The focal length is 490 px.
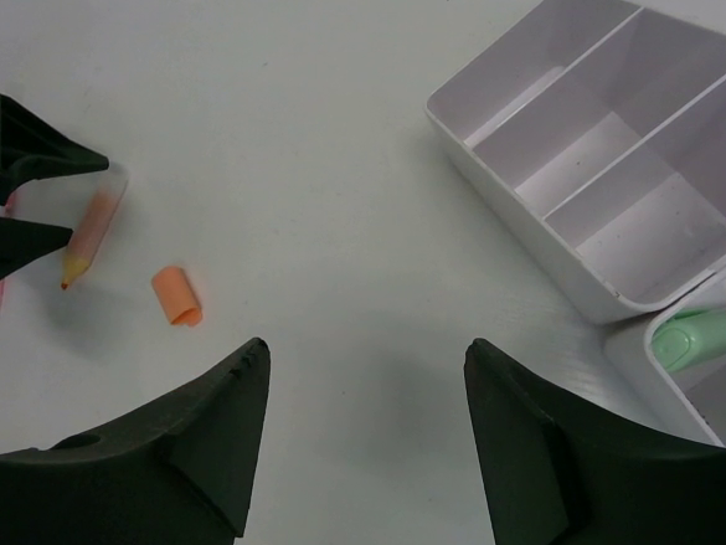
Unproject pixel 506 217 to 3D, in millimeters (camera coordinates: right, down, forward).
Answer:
(78, -29, 261)

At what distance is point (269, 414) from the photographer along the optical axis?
1.067 feet

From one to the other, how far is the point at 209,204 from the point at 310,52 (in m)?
0.14

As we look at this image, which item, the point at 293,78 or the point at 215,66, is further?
the point at 215,66

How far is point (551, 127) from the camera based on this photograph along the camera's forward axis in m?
0.25

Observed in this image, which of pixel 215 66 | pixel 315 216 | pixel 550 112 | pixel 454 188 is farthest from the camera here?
pixel 215 66

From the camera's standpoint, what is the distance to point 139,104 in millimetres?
412

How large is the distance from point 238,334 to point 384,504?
14.8cm

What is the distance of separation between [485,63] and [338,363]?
19.5 centimetres

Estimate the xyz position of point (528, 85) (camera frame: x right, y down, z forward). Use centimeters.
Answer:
(10.0, -11.4, 29.4)

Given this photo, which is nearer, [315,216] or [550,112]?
[550,112]

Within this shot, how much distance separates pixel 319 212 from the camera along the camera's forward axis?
33.7cm

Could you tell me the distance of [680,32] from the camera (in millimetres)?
188

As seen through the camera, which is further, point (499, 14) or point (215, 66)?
point (215, 66)

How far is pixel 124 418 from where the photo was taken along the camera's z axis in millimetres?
88

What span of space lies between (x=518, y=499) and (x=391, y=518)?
8.57 inches

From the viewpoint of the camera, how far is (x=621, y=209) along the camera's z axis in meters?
0.26

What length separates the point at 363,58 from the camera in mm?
346

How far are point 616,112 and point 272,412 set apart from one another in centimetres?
28.0

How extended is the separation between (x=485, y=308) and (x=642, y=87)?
5.50 inches

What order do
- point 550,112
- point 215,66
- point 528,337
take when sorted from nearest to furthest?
point 550,112, point 528,337, point 215,66

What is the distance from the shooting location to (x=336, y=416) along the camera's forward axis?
1.015ft

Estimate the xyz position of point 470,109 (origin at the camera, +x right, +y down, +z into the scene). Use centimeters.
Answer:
(6.2, -9.4, 28.0)
